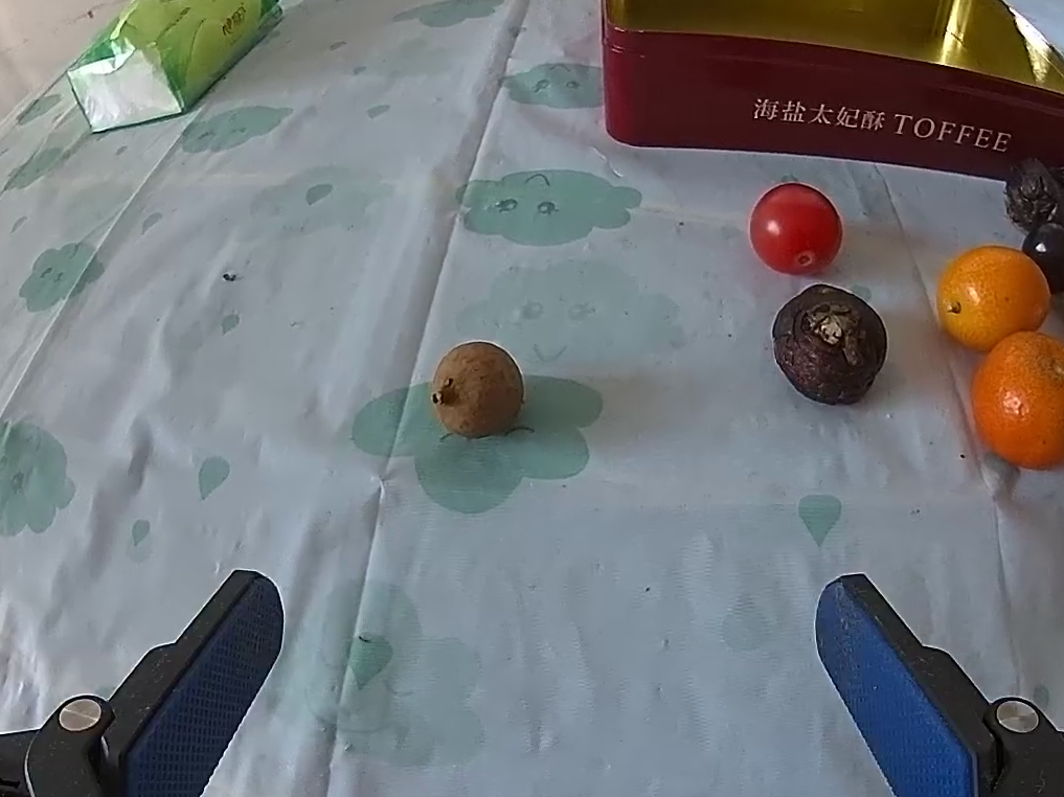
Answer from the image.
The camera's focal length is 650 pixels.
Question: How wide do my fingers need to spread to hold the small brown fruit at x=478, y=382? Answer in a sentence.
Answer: For the small brown fruit at x=478, y=382, the width is 24 millimeters.

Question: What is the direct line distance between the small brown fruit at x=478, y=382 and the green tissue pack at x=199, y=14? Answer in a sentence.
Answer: The vector from the small brown fruit at x=478, y=382 to the green tissue pack at x=199, y=14 has a length of 335 millimeters.

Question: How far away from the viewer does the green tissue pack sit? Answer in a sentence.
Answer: The estimated depth of the green tissue pack from the camera is 306 millimeters.

